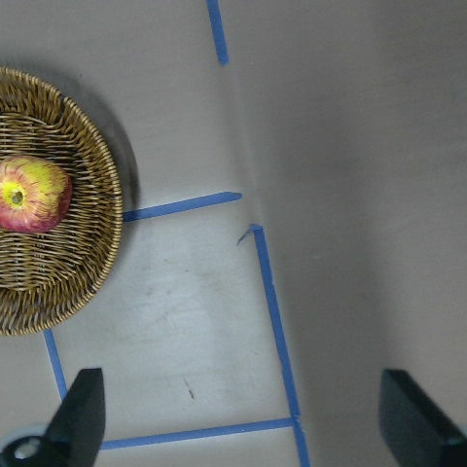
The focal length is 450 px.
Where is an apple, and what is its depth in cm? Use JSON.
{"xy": [27, 195], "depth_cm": 38.7}
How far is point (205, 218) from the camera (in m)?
0.44
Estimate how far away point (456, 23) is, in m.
0.39
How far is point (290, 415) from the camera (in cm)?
46.0
